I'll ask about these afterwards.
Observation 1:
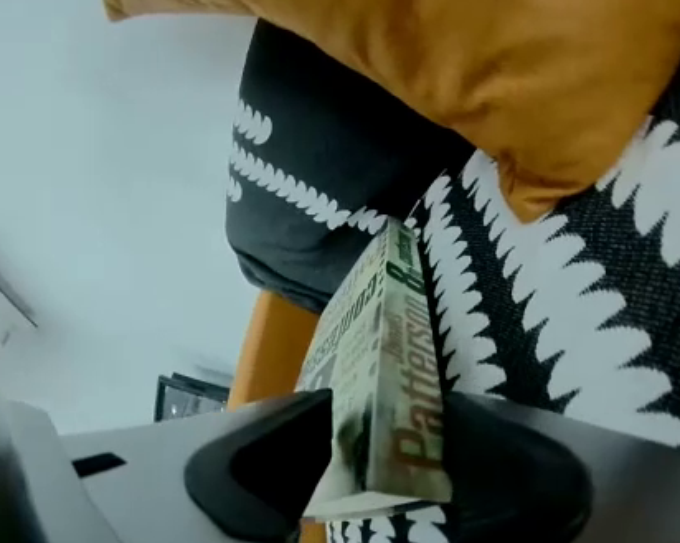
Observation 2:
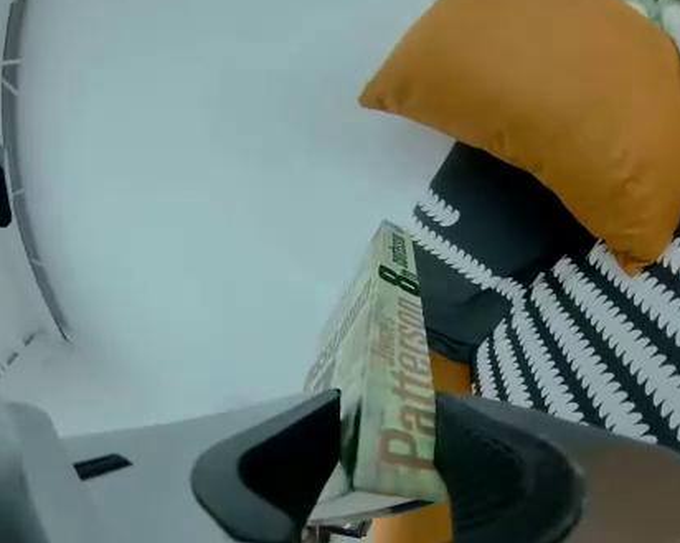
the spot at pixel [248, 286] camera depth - 46 cm
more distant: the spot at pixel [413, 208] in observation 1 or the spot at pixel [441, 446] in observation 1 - The spot at pixel [413, 208] in observation 1
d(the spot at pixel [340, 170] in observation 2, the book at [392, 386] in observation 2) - 29 cm
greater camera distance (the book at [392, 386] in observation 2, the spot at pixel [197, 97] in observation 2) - The spot at pixel [197, 97] in observation 2
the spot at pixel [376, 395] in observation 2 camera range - 9 cm
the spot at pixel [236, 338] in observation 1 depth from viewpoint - 97 cm
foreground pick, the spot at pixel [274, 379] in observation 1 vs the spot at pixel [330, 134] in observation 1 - The spot at pixel [330, 134] in observation 1
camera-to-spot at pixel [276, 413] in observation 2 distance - 7 cm
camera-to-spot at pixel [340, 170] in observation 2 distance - 32 cm
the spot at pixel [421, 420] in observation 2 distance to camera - 9 cm
